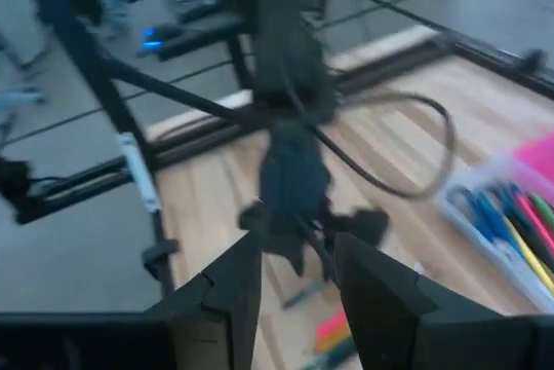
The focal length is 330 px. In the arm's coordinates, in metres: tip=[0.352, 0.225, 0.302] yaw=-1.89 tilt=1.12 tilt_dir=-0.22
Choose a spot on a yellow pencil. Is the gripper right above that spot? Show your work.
Yellow pencil: pixel (544, 272)
Going straight down, the gripper lands: below the image
Error right in the image ~ 0.259 m
Error up in the image ~ 0.128 m
Image right, in the arm's axes = (cos(yaw), sin(yaw)) = (cos(-1.89), sin(-1.89)) = (-0.314, -0.949)
Image up, in the arm's axes = (-sin(yaw), cos(yaw)) = (0.949, -0.314)
Move = error right * image right + error up * image up = 0.259 * (-0.314, -0.949) + 0.128 * (0.949, -0.314) = (0.040, -0.286) m
New position = tip + move = (0.352, 0.225) + (0.040, -0.286) = (0.392, -0.061) m
Distance to move = sqrt(0.040**2 + (-0.286)**2) = 0.289 m
Lined up (within 0.02 m)? 0.289 >= 0.02, so no
